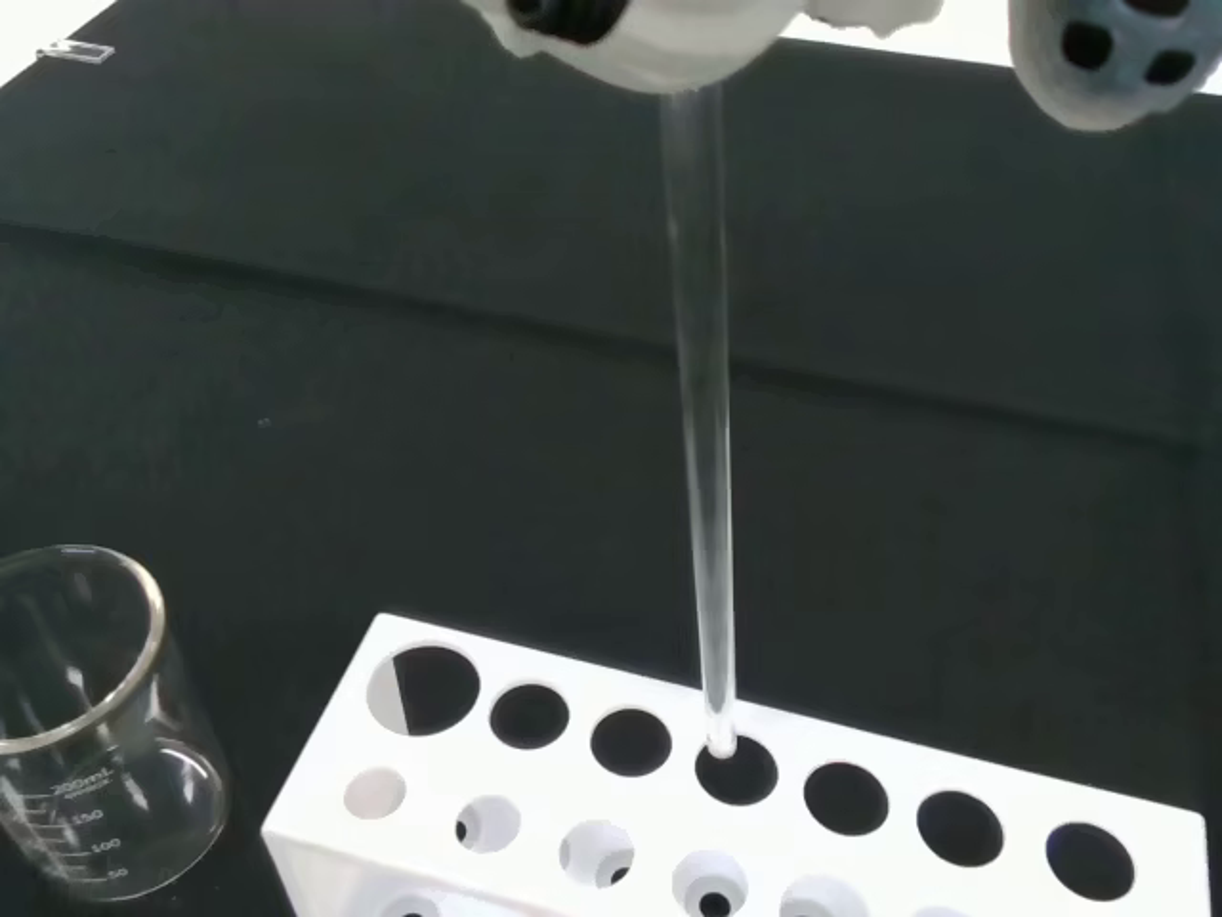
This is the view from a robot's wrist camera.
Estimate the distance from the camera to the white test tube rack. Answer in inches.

11.9

